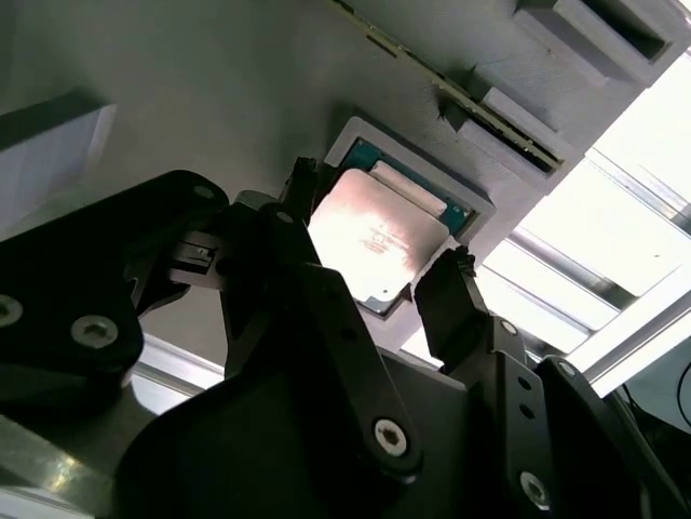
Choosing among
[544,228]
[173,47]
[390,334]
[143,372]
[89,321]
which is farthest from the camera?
[143,372]

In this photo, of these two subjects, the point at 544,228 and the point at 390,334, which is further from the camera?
the point at 390,334

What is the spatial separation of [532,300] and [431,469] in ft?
0.45

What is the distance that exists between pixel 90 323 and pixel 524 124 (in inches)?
4.43

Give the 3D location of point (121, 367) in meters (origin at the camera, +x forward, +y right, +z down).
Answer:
(0.061, -0.032, 0.016)

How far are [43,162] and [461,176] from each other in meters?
0.13

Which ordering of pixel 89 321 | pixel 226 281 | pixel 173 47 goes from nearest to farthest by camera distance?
pixel 89 321
pixel 226 281
pixel 173 47

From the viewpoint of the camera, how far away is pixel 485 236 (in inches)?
6.35

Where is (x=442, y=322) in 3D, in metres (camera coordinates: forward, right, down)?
(0.132, 0.030, 0.020)

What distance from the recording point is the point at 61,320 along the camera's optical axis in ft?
0.20

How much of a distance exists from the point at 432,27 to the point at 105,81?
0.344 ft

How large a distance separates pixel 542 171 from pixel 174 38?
0.12 m

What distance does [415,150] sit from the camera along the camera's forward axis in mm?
144

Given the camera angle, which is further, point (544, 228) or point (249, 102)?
point (544, 228)

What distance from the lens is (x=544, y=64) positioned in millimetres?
130

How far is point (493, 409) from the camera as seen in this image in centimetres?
8.1

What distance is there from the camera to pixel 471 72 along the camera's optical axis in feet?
0.43

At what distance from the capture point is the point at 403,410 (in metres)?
0.07

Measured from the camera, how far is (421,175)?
0.14 m

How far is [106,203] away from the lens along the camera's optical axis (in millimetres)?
87

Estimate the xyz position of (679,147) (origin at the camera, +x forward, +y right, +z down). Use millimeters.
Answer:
(149, 118, -39)

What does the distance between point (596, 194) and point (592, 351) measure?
83mm

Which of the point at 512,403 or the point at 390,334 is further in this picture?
the point at 390,334
